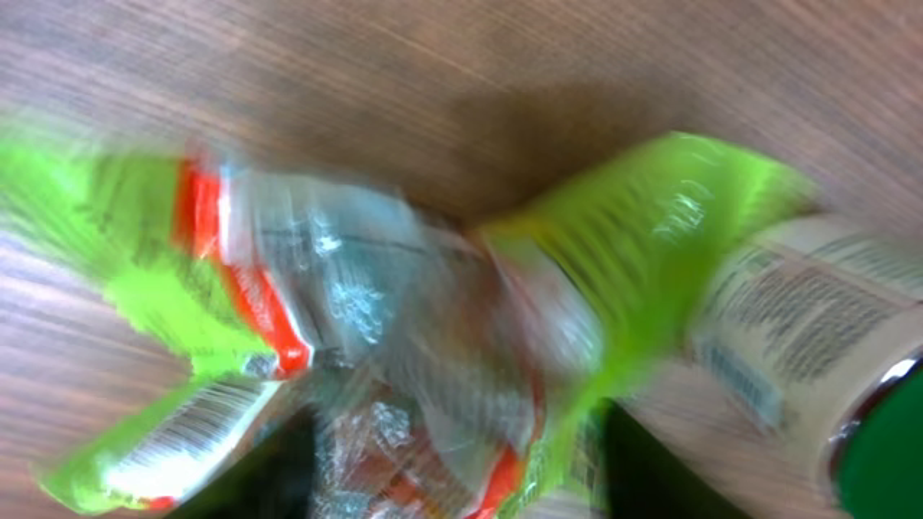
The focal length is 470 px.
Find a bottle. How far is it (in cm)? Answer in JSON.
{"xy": [809, 332], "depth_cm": 11.3}
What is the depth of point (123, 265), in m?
0.121
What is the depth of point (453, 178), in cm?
13.1
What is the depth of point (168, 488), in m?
0.134
